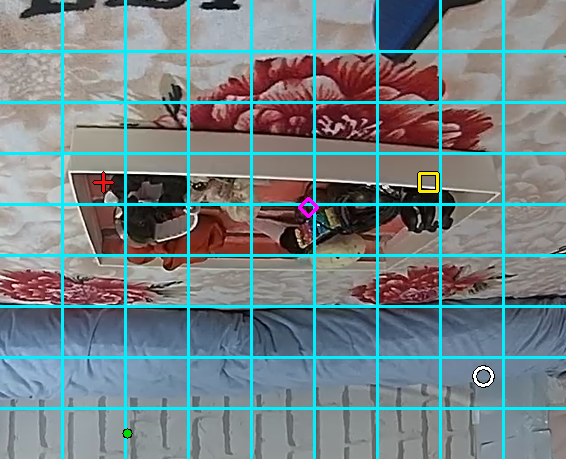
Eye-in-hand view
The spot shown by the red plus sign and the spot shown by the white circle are 105.1 cm apart.
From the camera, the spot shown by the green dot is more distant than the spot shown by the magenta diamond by 78.6 cm.
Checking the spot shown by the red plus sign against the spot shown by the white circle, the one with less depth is the spot shown by the red plus sign.
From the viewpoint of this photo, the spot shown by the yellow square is 38.8 cm away.
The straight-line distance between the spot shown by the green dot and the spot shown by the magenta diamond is 103.5 cm.
